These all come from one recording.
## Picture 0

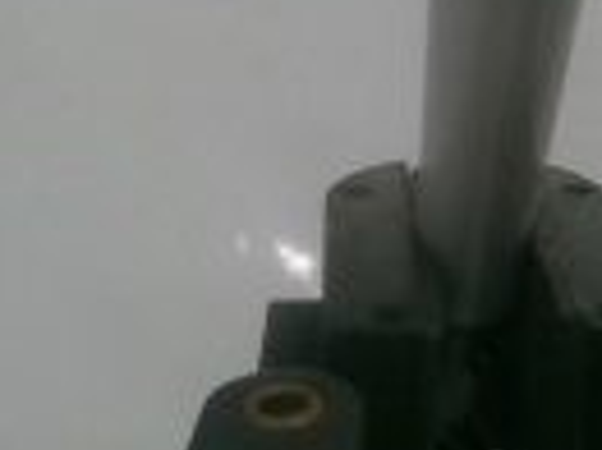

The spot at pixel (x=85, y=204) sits 6.7 inches from the camera.
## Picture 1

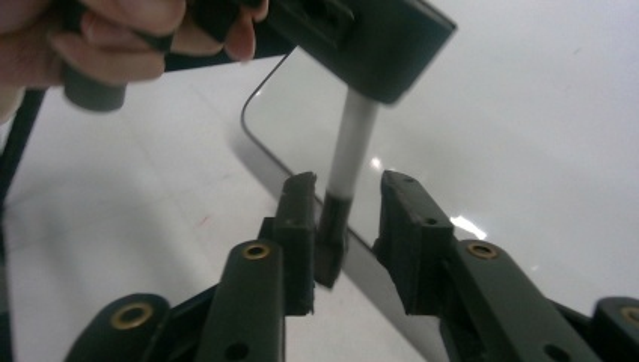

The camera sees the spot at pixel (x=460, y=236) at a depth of 7.6 inches.
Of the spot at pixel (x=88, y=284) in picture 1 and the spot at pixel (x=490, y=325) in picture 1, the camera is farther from the spot at pixel (x=88, y=284) in picture 1.
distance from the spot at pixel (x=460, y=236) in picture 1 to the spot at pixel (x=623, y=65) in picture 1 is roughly 5.3 inches
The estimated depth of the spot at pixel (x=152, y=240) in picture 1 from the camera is 9.4 inches.
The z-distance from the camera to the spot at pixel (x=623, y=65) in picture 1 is 7.4 inches.
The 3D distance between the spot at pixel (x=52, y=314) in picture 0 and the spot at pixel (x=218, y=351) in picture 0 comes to 1.2 inches.
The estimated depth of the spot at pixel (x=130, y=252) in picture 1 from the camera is 9.0 inches.
